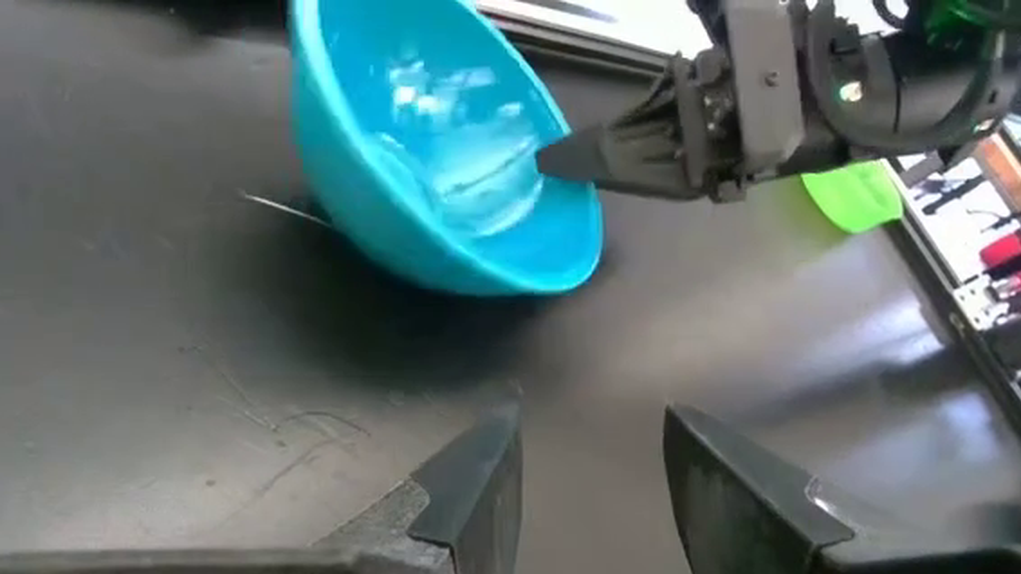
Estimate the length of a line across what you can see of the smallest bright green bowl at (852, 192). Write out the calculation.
Actual size ≈ 7.2 cm
Edges: (817, 206), (897, 189)
Size in pixels = √((897 - 817)² + (206 - 189)²) = 82 px
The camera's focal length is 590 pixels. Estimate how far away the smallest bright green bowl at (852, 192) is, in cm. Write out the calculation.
Depth = focal length · actual size / size in pixels = 590 · 7.2 / 82 = 51.8 cm
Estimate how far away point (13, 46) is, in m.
0.22
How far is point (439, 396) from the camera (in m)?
0.24
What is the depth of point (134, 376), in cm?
18.7
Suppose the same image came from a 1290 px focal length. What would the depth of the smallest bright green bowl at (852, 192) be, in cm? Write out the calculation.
Depth = focal length · actual size / size in pixels = 1290 · 7.2 / 82 = 113.3 cm
